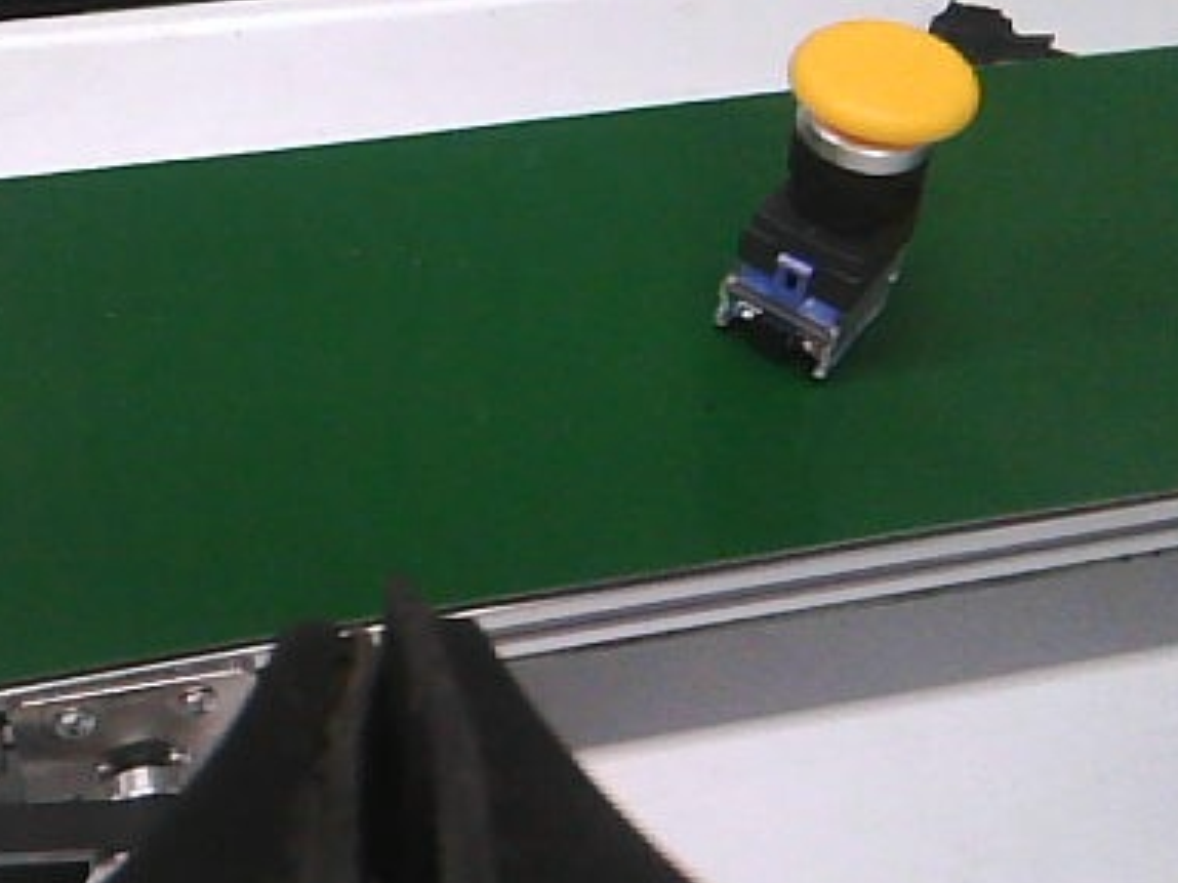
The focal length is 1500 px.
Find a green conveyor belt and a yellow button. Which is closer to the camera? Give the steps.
Green conveyor belt: pixel (75, 423), depth ~ 33.9 cm
Yellow button: pixel (881, 84), depth ~ 29.8 cm
Compare the depths: 29.8 < 33.9
Closer to the camera: yellow button
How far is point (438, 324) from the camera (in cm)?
36.1
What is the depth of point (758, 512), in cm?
32.5
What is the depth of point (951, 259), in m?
0.379
